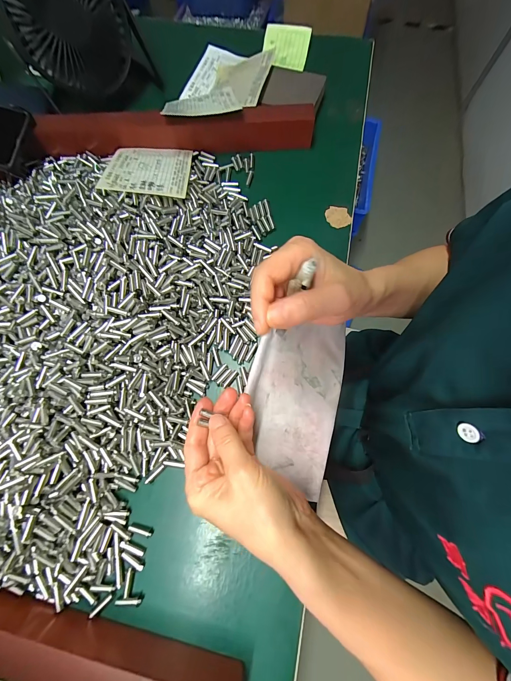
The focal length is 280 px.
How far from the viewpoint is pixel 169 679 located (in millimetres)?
191

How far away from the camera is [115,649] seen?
0.678 feet

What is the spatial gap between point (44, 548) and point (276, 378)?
0.785 ft

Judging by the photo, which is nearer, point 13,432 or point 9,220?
point 13,432

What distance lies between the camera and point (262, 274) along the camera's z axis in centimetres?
17.8

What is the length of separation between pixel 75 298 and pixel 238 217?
19.2 centimetres

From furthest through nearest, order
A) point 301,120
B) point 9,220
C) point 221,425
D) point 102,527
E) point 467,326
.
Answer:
1. point 301,120
2. point 9,220
3. point 102,527
4. point 221,425
5. point 467,326

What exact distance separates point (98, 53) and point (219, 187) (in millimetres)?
208

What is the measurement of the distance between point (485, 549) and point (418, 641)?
0.354ft

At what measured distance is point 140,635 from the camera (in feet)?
0.732

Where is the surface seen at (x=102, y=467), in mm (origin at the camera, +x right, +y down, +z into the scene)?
(-137, 115, 252)

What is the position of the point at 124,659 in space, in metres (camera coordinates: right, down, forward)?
(-0.094, 0.228, 0.200)

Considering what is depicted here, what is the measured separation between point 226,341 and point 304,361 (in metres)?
0.081

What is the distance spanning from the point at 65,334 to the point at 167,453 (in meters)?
0.145

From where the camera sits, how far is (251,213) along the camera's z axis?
12.98 inches

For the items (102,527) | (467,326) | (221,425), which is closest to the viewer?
(467,326)

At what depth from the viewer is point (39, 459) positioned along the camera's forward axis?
0.760 ft

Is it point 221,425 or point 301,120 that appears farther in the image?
point 301,120

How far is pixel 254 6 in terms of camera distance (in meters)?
1.204

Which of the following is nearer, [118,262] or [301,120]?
[118,262]

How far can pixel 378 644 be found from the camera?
17.4 cm

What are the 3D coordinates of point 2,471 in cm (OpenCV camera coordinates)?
(-20.7, 10.8, 23.1)

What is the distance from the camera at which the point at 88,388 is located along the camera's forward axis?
24.8cm
